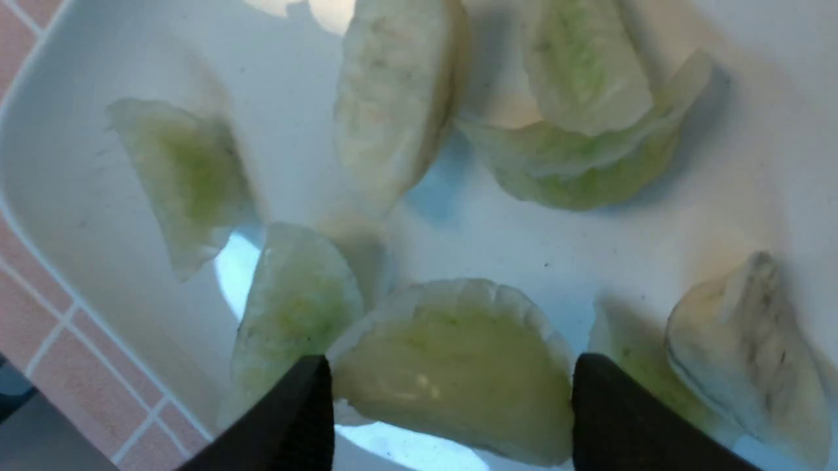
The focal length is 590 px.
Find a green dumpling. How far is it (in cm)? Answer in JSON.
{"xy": [452, 366], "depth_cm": 11.1}
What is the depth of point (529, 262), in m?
0.166
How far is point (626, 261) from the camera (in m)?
0.160
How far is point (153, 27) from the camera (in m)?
0.173
